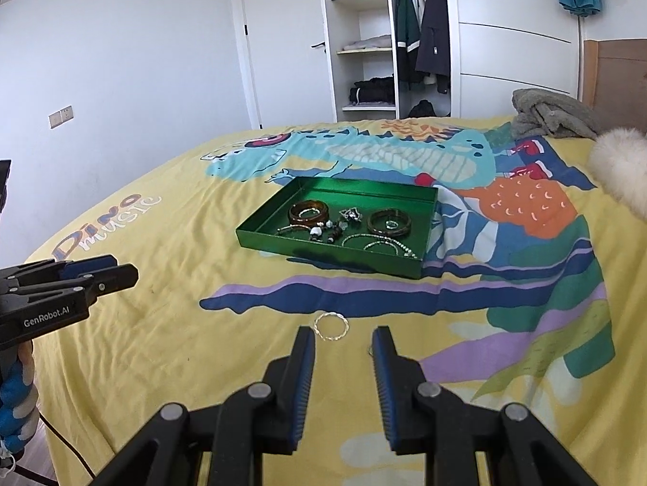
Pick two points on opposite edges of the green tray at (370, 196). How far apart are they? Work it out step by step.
Physical size: about 30.9 cm
Edge pixels: (257, 208), (429, 234)
Size in pixels = sqrt((429 - 257)^2 + (234 - 208)^2) = 174 px
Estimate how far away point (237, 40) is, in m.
2.040
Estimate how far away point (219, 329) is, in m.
0.344
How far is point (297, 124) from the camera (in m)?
2.415
